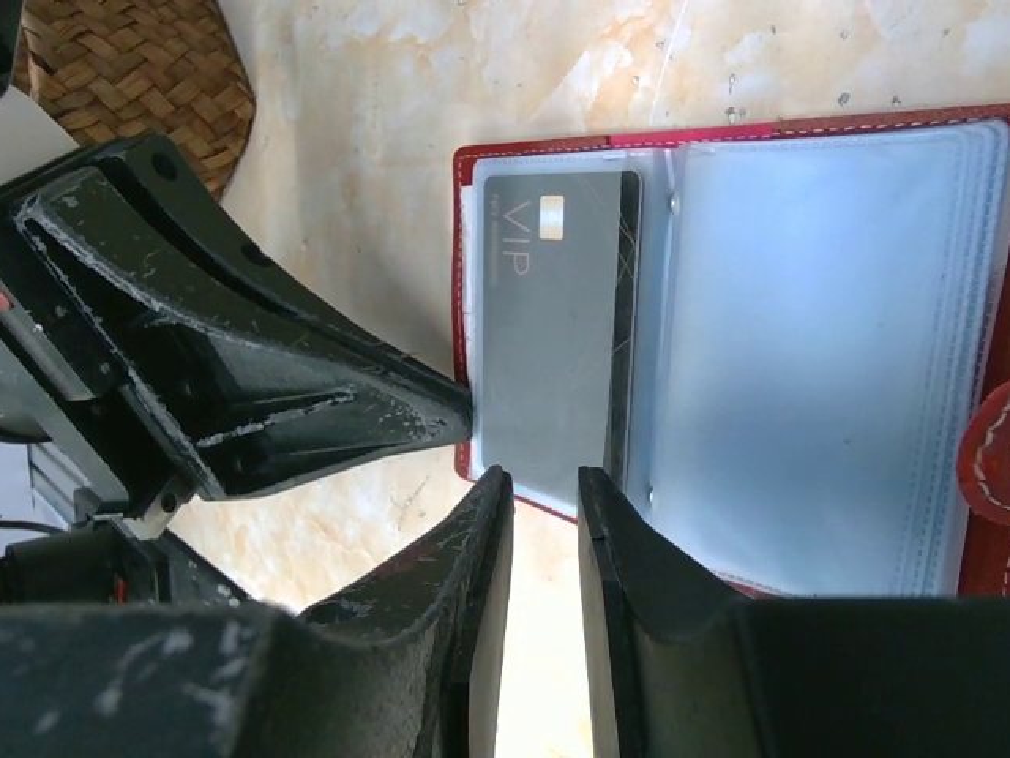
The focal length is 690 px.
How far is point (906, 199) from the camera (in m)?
0.122
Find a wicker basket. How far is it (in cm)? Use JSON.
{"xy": [130, 70], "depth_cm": 26.2}
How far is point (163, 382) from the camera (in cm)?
18.7
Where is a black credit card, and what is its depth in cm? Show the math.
Location: (557, 217)
Edges: (554, 497), (561, 174)
Size in pixels = √((561 - 554)² + (497 - 174)²) = 323 px
Actual size ≈ 8.5 cm
Distance from the camera = focal length · actual size / size in pixels = 690 · 8.5 / 323 = 18.2 cm
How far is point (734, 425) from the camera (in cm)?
15.0
